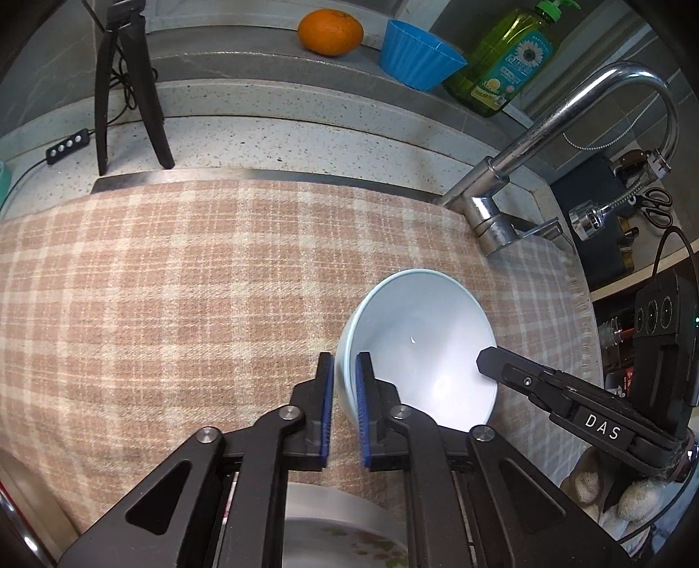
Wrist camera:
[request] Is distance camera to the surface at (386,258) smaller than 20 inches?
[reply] Yes.
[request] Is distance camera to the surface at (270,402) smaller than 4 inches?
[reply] No.
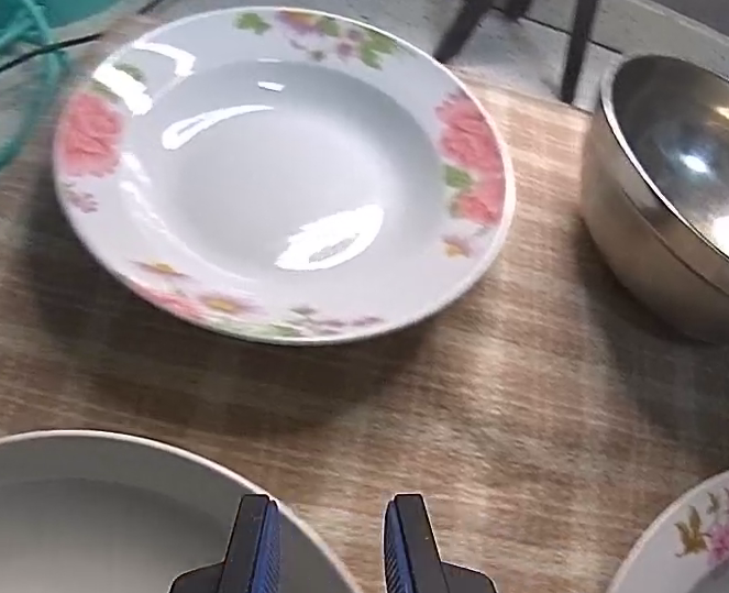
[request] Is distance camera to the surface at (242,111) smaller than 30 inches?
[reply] Yes.
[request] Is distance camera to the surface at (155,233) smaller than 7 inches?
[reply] No.
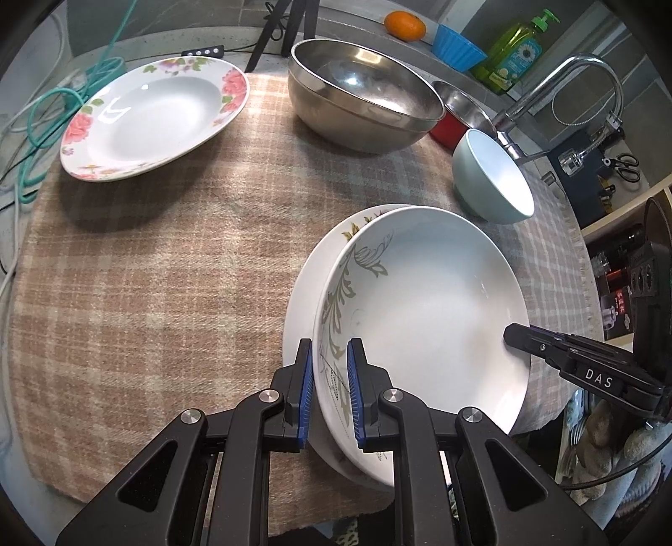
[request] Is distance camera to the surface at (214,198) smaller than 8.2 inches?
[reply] Yes.
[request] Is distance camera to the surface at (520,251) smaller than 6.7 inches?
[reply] No.
